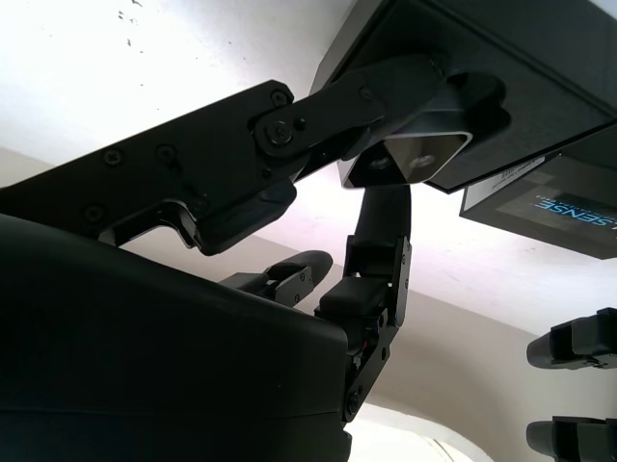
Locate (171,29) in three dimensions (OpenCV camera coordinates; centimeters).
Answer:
(-7.8, -10.9, 20.2)

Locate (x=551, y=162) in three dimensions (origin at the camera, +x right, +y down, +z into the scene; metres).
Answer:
(0.093, -0.027, 0.149)

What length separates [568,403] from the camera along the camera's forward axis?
1.072 meters

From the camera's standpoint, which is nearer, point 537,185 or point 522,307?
point 537,185

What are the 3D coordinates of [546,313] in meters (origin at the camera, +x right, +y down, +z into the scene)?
(0.400, 0.143, 0.656)

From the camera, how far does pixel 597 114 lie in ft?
0.395

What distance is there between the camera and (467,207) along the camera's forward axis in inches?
8.66

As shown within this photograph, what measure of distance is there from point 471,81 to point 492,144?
3.8 cm

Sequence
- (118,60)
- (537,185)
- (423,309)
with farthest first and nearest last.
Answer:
1. (423,309)
2. (118,60)
3. (537,185)

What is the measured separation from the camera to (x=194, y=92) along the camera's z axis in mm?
259

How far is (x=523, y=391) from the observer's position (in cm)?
102.6

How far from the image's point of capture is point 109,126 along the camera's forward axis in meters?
0.375

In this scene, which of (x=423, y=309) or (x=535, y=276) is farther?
(x=423, y=309)

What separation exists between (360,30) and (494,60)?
4.1 centimetres

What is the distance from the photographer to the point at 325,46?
0.593 feet

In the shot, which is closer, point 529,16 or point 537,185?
point 529,16

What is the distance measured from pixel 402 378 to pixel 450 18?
37.82 inches

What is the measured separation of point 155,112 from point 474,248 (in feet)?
1.142

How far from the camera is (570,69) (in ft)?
0.377

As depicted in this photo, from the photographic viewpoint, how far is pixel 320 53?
0.186 m

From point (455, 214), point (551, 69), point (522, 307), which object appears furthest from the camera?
point (522, 307)

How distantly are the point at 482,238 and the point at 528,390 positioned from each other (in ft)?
2.900

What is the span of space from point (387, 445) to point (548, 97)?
104.4 centimetres
